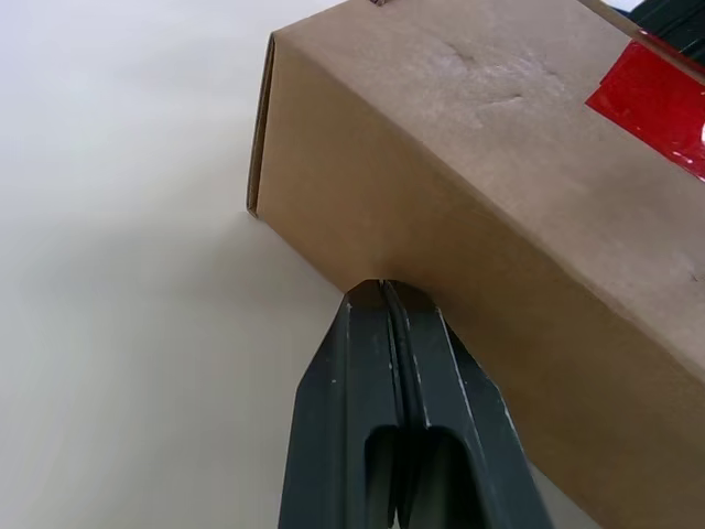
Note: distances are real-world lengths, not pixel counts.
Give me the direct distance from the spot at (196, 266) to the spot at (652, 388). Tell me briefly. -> About 0.099 m, straight-line.
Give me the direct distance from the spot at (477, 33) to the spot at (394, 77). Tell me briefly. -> About 0.030 m, straight-line.
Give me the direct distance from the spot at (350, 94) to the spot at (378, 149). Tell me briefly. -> About 0.011 m, straight-line.
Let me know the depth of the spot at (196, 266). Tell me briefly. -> Close to 0.109 m.
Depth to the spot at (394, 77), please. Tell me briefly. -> Roughly 0.082 m.
